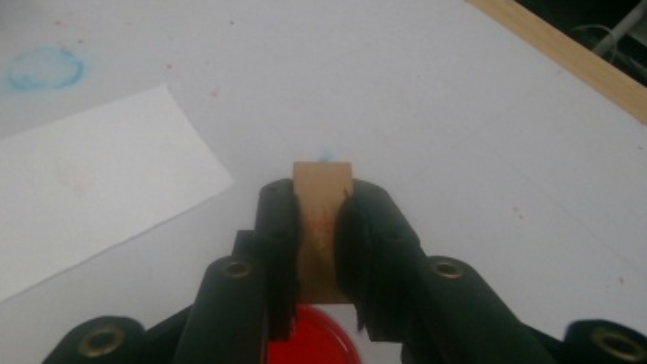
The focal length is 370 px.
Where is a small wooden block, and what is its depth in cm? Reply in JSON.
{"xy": [321, 220], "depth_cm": 9.7}
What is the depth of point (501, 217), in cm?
25.3
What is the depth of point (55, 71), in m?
0.266
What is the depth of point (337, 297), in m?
0.092
